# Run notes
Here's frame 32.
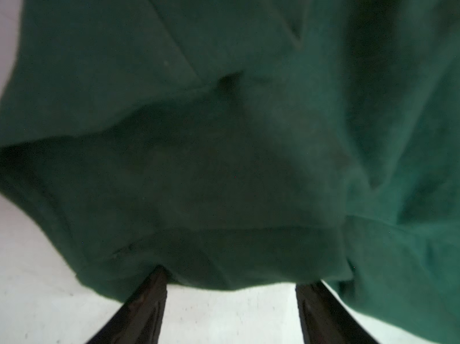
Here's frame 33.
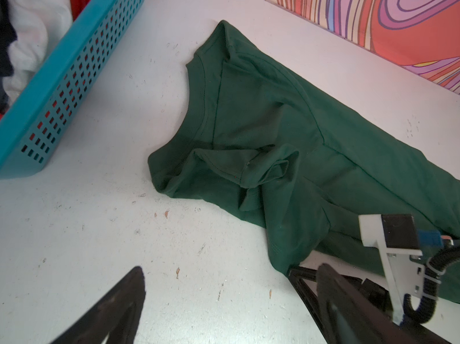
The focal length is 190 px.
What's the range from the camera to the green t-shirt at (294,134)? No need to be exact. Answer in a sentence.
In camera coordinates, the green t-shirt at (294,134) has a depth of 0.31 m.

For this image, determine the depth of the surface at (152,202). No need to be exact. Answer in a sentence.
The distance from the camera to the surface at (152,202) is 0.23 m.

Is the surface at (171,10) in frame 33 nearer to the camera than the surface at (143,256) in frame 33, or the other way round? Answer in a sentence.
The surface at (143,256) in frame 33 and the surface at (171,10) in frame 33 differ in depth, and the closer of them is the surface at (143,256) in frame 33.

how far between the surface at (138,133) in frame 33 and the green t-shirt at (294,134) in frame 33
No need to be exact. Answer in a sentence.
From the surface at (138,133) in frame 33 to the green t-shirt at (294,134) in frame 33 it is 0.23 m.

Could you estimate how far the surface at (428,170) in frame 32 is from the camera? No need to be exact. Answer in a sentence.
The picture puts the surface at (428,170) in frame 32 at a depth of 0.08 m.

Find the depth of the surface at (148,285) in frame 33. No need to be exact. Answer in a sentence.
The estimated depth of the surface at (148,285) in frame 33 from the camera is 0.21 m.

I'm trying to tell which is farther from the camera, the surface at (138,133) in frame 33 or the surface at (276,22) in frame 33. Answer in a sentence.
Of the surface at (138,133) in frame 33 and the surface at (276,22) in frame 33, the more distant from the viewpoint is the surface at (276,22) in frame 33.

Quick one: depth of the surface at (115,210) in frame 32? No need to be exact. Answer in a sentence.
Along the camera's viewing axis, the surface at (115,210) in frame 32 is 0.09 m out.

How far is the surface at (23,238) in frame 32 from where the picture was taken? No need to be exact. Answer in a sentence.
The camera is separated from the surface at (23,238) in frame 32 by 0.09 m.

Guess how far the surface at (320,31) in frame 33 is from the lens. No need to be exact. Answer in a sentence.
Measured from the camera, the surface at (320,31) in frame 33 is 0.42 m away.

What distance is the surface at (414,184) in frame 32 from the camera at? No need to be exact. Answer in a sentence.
The surface at (414,184) in frame 32 appears at a camera distance of 0.08 m.

